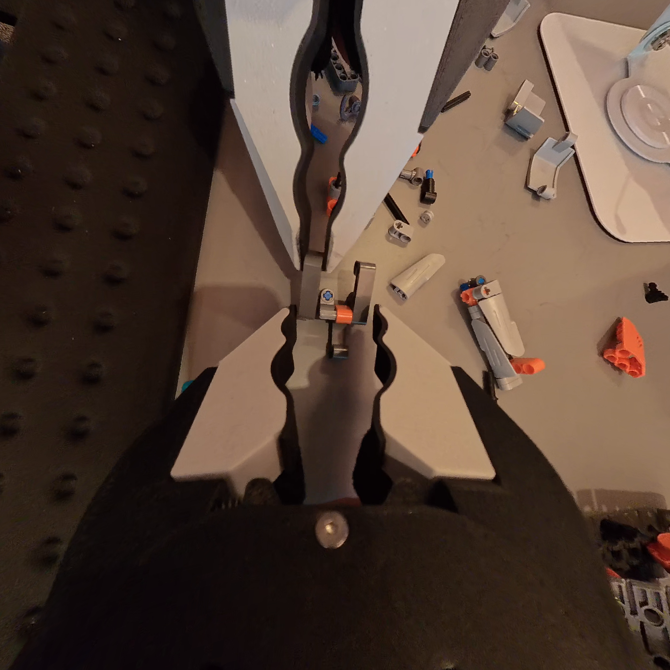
direct distance the surface at (489, 8)–the surface at (413, 373): 10.0 centimetres
the surface at (263, 232) depth value: 16.6 centimetres
depth reading for the surface at (22, 607): 9.8 centimetres
distance from camera to the surface at (262, 567): 4.5 centimetres
distance camera to the surface at (413, 373): 9.0 centimetres
